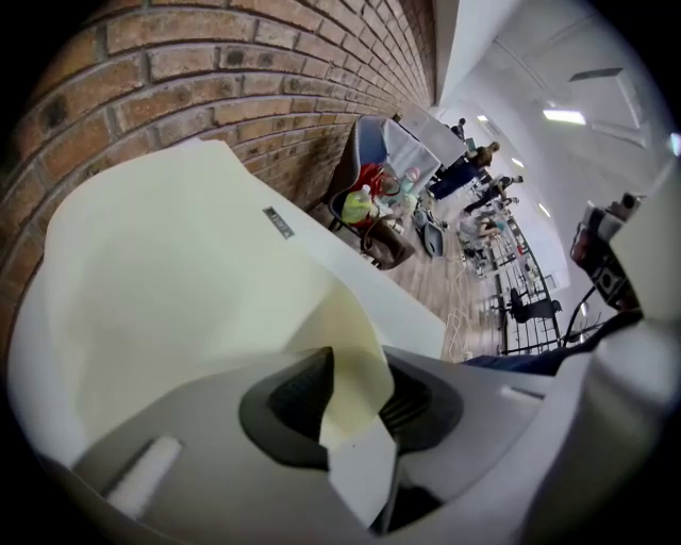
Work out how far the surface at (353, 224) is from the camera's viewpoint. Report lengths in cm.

Roughly 73.9 centimeters

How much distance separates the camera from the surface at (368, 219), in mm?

Roughly 727 millimeters

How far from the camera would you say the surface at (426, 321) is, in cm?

Roughly 23.9 centimeters

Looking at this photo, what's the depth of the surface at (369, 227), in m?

Roughly 0.711 meters

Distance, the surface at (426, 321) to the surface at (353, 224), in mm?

Roughly 593 millimeters

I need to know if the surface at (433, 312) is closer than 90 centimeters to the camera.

No

